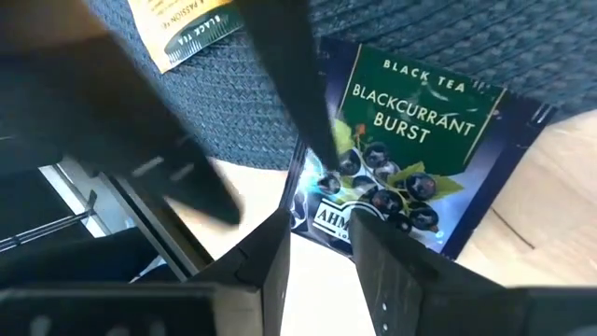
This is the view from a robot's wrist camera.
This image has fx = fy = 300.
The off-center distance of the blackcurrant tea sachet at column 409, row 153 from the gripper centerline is 2.4 cm right.
